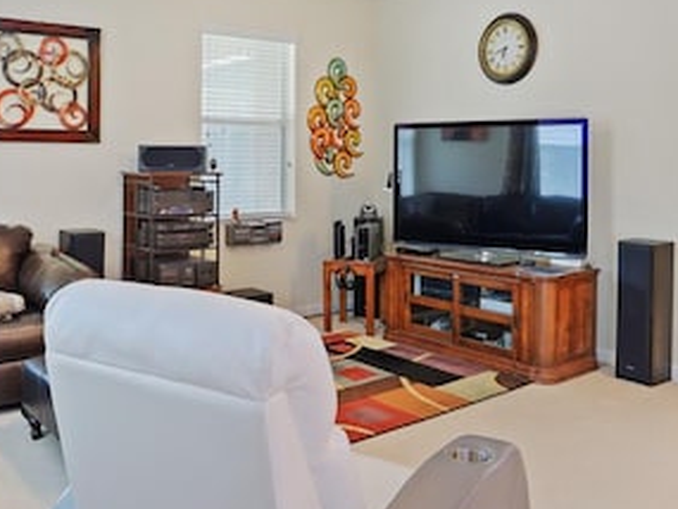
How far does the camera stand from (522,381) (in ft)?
14.8

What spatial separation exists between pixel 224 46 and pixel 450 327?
2.65m

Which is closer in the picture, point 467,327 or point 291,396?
point 291,396

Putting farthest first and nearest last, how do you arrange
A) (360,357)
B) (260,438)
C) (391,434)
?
1. (360,357)
2. (391,434)
3. (260,438)

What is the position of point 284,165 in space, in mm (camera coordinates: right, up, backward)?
(-452, 732, -5913)

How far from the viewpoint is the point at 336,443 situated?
1.40 metres

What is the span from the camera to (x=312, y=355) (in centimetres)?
127

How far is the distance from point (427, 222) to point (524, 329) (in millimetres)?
1173

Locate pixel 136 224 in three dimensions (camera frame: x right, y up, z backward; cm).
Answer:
(-138, 21, -495)

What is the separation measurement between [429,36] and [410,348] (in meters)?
2.47

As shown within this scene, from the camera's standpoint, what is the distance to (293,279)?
6.04 m

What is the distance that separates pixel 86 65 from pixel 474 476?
13.5 ft

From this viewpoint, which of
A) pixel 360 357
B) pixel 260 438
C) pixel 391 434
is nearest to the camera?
pixel 260 438

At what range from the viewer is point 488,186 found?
5.05 metres

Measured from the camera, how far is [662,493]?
10.2 feet

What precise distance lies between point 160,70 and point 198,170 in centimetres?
82

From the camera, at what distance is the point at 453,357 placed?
16.4 ft

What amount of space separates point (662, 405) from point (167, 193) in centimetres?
313

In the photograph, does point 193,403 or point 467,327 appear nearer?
point 193,403

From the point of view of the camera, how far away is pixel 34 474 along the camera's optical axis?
10.3ft

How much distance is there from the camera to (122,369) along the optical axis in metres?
1.37

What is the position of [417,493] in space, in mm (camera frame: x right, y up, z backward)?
(154, -474, -1564)
